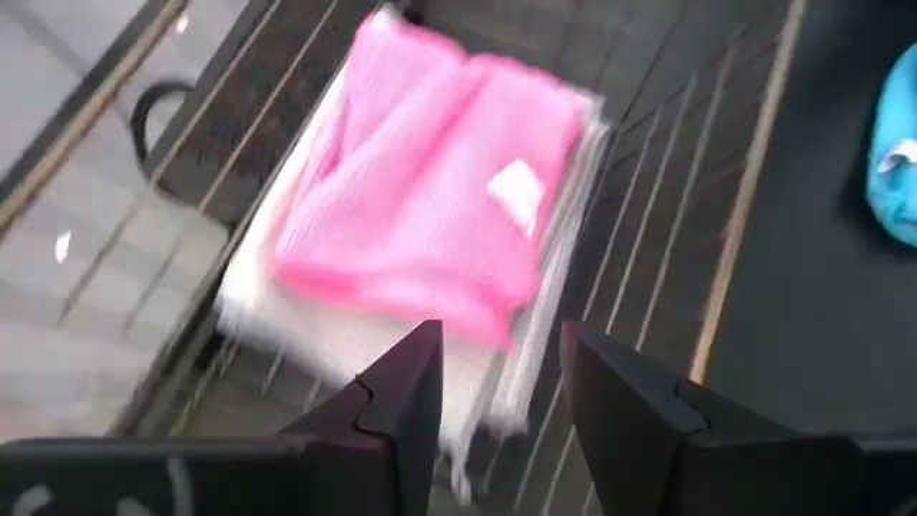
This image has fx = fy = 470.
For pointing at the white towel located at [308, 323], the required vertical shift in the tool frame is down.
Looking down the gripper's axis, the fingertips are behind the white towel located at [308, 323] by 5 inches.
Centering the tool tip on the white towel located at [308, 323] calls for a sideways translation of 4 inches left.
